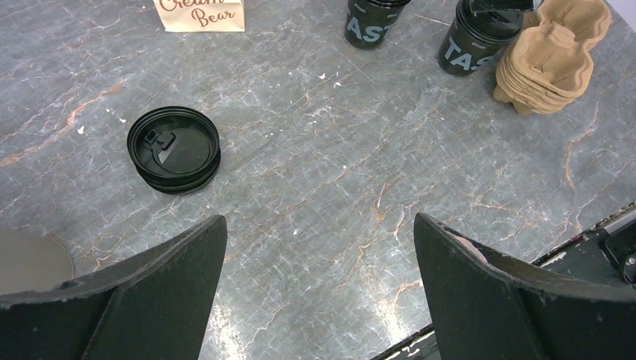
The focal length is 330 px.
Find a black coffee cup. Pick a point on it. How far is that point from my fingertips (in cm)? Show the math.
Where the fingertips would meet: pixel (318, 221), depth ≈ 14.9 cm
Black coffee cup: pixel (482, 31), depth ≈ 40.5 cm
Forward = object depth - fingertip depth = 40.5 - 14.9 = 25.6 cm
Right of the fingertips ≈ 20.3 cm
Down from the fingertips ≈ -20.6 cm
Distance = √(forward² + right² + down²) = √(25.6² + 20.3² + (-20.6)²) = 38.6 cm
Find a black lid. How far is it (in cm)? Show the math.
Position in the image: (173, 134)
Edge pixels: (174, 106), (174, 193)
Size in the image = 193 - 106 = 87 px
Physical size ≈ 10.1 cm
Distance = focal length · physical size / size in the image = 330 · 10.1 / 87 = 38.3 cm
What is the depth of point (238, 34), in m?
0.471
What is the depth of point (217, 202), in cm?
38.5
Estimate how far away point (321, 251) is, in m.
0.382
